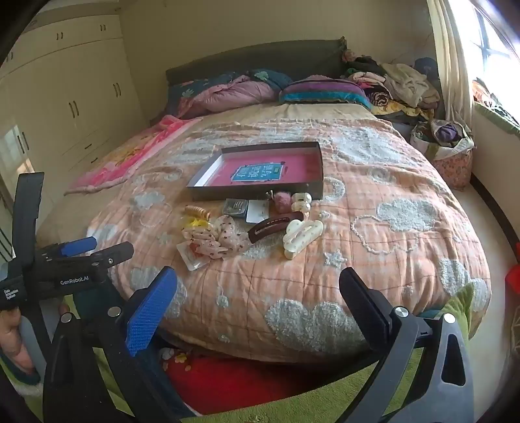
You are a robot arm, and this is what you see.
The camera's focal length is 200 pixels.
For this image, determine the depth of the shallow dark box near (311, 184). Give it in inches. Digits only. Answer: 14.3
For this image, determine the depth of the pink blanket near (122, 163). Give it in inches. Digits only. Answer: 33.3
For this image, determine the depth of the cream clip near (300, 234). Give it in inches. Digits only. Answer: 12.0
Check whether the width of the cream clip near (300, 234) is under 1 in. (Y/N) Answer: N
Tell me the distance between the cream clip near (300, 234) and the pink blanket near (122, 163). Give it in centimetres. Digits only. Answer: 99.3
